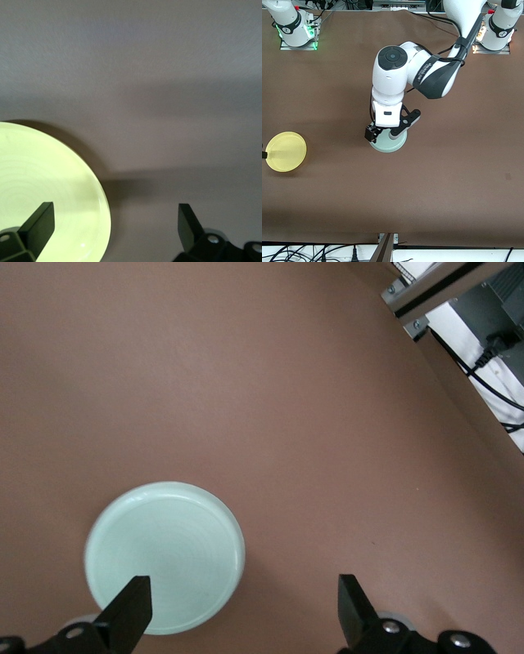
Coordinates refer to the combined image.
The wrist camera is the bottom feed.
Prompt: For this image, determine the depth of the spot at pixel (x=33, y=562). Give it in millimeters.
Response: 349 millimeters

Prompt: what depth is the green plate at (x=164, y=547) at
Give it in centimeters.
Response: 37.0 centimeters

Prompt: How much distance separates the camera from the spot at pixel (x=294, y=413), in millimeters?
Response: 405 millimeters

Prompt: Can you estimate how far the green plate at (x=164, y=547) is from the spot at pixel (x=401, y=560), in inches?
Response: 12.7 inches

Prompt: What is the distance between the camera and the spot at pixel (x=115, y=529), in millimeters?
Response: 358 millimeters

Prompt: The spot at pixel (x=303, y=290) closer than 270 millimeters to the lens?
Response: No

